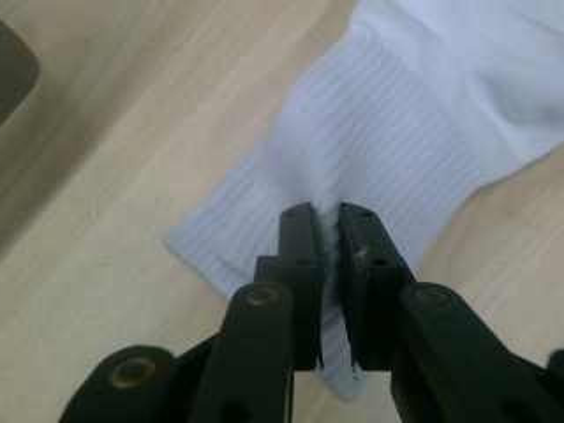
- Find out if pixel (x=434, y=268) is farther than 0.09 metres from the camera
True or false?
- true
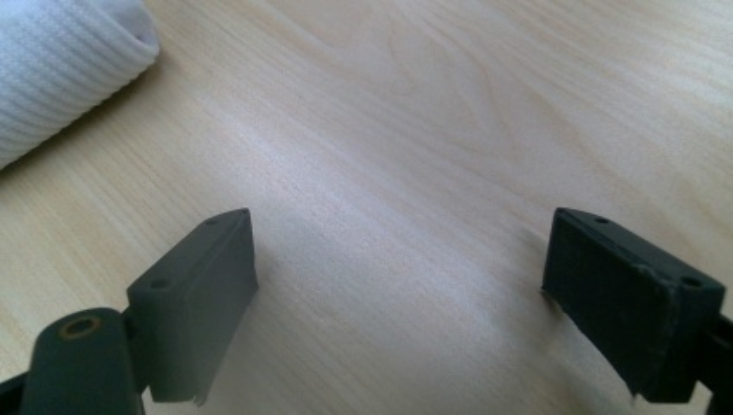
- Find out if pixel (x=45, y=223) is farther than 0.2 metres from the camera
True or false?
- false
